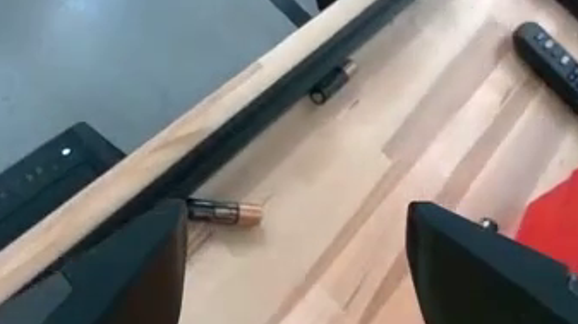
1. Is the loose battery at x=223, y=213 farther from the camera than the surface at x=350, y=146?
No.
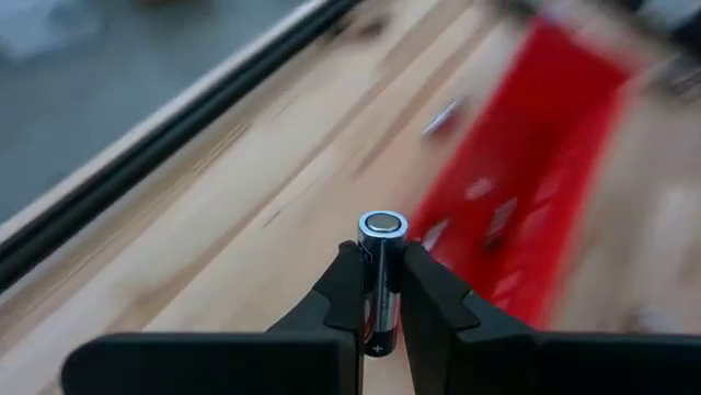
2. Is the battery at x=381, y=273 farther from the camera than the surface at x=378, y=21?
No.
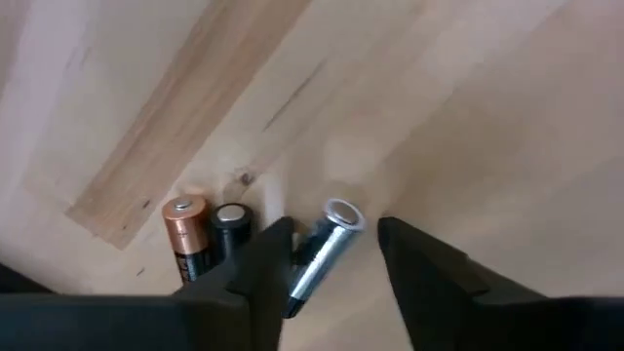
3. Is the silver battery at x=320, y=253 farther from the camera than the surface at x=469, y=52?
Yes.
